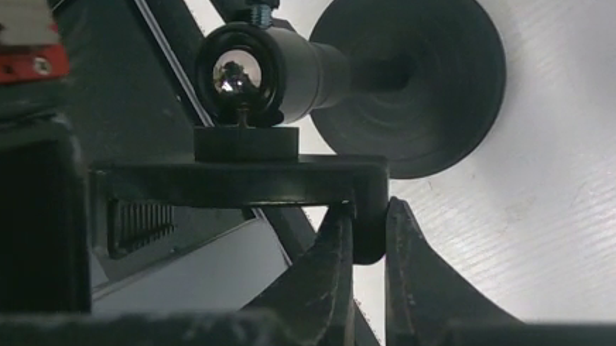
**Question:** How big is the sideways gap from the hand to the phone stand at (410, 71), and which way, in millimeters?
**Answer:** Right by 20 mm.

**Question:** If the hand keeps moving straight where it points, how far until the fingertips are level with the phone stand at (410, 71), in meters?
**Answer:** Approx. 0.140 m.

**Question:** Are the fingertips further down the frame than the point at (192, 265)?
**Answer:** No.

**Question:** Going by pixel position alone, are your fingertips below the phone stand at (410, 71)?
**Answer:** Yes.

